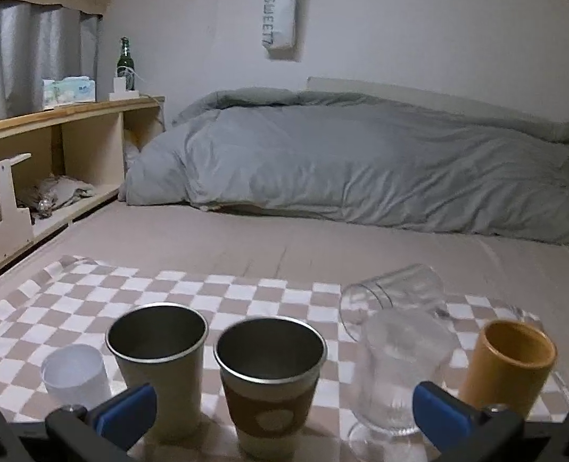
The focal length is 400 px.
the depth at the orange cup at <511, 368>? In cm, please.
24.6 cm
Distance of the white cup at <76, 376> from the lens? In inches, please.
13.4 in
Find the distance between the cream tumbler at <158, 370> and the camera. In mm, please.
266 mm
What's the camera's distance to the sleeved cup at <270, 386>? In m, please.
0.256 m
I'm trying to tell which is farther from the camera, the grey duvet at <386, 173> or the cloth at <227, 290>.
the grey duvet
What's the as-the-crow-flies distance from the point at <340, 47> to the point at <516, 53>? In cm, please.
72.0 cm
